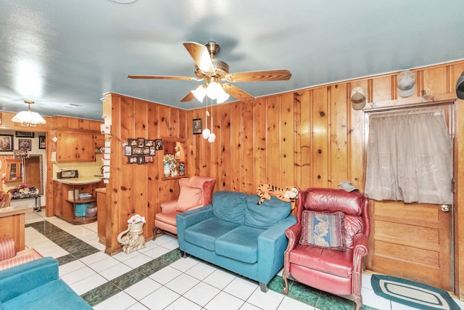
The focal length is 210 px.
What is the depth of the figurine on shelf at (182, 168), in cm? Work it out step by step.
Opposite edges: (181, 161), (181, 175)
True span: about 30.0 cm
Apparent span = 175 - 161 = 14 px
Depth = focal length * true span / apparent span = 210 * 30.0 / 14 = 450.0 cm
